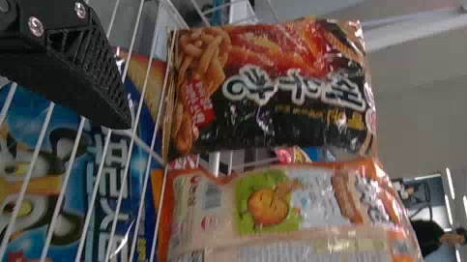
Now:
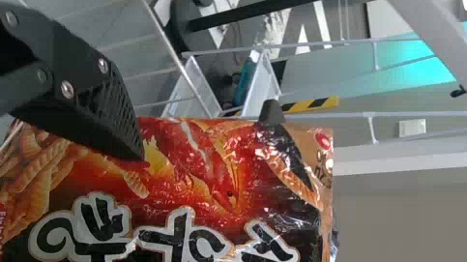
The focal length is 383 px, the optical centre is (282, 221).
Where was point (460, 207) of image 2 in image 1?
[439, 104]
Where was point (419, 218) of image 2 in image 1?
[403, 122]
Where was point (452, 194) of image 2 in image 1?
[431, 93]
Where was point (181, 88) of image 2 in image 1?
[160, 30]
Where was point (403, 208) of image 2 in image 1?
[388, 114]
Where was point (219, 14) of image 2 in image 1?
out of view
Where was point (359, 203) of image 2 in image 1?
hidden
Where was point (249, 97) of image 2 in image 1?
hidden
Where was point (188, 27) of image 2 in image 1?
out of view
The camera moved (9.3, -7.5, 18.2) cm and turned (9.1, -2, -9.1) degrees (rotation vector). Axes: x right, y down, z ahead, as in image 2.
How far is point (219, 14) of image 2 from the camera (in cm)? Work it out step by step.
Match in image 1: out of view, so can't triangulate
Estimated depth ≈ 204.2 cm
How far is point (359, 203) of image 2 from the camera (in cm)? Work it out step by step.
Match in image 1: hidden, so can't triangulate
Estimated depth ≈ 173.6 cm
